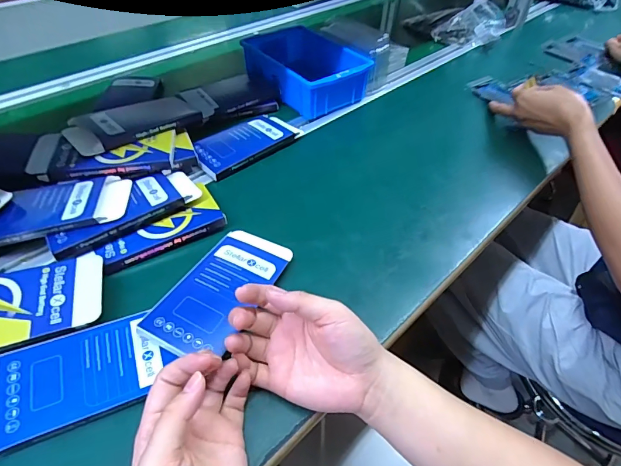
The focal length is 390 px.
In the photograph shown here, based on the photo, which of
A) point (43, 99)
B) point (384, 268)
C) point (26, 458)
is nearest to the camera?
point (26, 458)

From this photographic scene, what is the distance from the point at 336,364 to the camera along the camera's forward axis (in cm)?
31.0

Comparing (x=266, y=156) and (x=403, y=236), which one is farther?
(x=266, y=156)

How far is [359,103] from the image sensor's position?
2.148ft

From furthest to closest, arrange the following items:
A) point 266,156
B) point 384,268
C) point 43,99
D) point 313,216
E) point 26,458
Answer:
point 43,99 > point 266,156 > point 313,216 > point 384,268 > point 26,458

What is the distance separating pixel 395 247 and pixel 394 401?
0.597 ft

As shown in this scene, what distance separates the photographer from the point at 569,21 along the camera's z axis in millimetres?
1030

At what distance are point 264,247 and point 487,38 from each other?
706 mm

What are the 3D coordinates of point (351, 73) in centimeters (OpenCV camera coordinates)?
(6.2, -24.1, 58.8)

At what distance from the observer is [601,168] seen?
465 mm

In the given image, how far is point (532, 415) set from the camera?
869mm

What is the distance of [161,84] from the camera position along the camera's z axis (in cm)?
66.9

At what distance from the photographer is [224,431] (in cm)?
28.9

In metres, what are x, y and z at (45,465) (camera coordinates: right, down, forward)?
(-0.198, 0.173, 0.299)

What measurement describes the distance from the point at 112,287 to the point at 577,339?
2.077 feet

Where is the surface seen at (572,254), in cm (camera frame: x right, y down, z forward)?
(50.7, 4.1, 73.6)

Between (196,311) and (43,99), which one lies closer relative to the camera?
(196,311)

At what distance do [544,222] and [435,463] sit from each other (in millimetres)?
663

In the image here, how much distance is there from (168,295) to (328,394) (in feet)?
0.553

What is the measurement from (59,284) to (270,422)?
23.0cm

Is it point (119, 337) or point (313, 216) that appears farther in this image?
point (313, 216)

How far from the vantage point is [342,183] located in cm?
51.0

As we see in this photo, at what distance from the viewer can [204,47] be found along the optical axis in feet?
2.558
